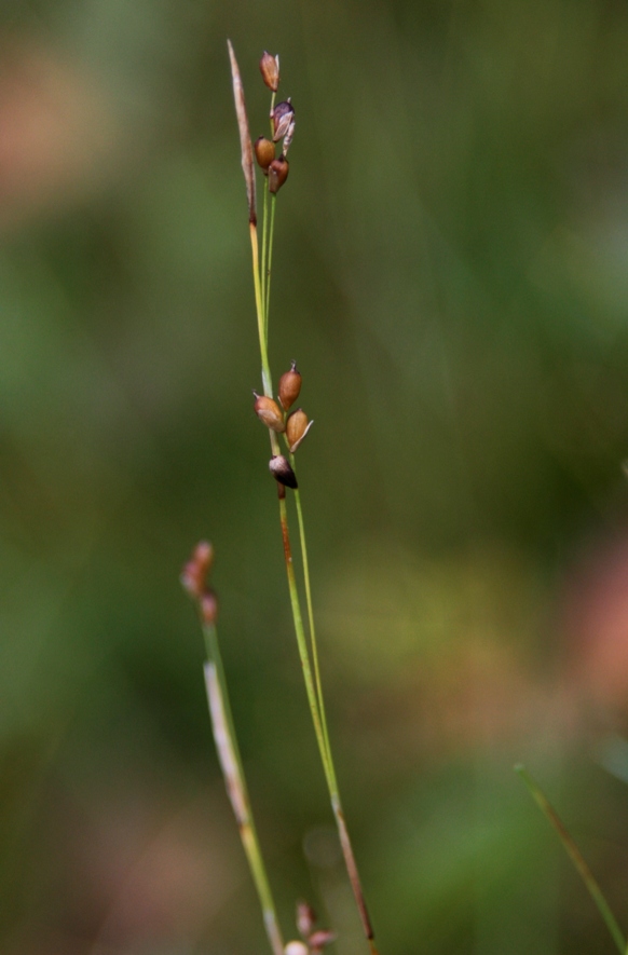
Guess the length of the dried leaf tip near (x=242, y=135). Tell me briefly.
End to end, the dried leaf tip near (x=242, y=135) spans about 15mm.

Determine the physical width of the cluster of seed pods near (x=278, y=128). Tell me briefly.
In reality, the cluster of seed pods near (x=278, y=128) is 3mm wide.

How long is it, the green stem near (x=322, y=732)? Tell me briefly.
End to end, the green stem near (x=322, y=732) spans about 38mm.

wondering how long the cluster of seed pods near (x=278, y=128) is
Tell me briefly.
Lengthwise, the cluster of seed pods near (x=278, y=128) comes in at around 11mm.

